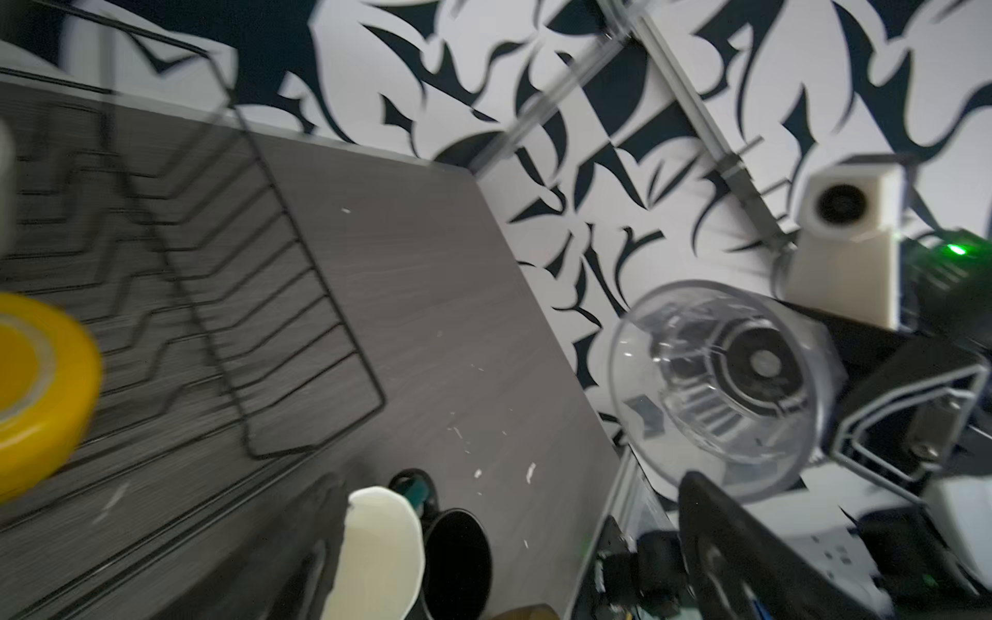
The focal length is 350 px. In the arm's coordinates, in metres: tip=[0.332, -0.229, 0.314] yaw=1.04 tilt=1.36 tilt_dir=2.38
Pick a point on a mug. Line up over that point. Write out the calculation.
Mug: pixel (456, 586)
Where the gripper would land: (197, 603)
Error right in the picture ≈ 0.178 m
Error up in the picture ≈ 0.019 m
Picture right, in the arm's axes = (cos(yaw), sin(yaw)) = (cos(1.04), sin(1.04)) = (0.506, 0.862)
Picture up, in the arm's axes = (-sin(yaw), cos(yaw)) = (-0.862, 0.506)
Move = error right · picture right + error up · picture up = 0.178 · (0.506, 0.862) + 0.019 · (-0.862, 0.506) = (0.074, 0.163) m
Target = tip + move = (0.332, -0.229) + (0.074, 0.163) = (0.406, -0.066) m
Distance to move = √(0.074² + 0.163²) = 0.179 m
Already lined up (within 0.02 m)? 0.179 ≥ 0.02, so no
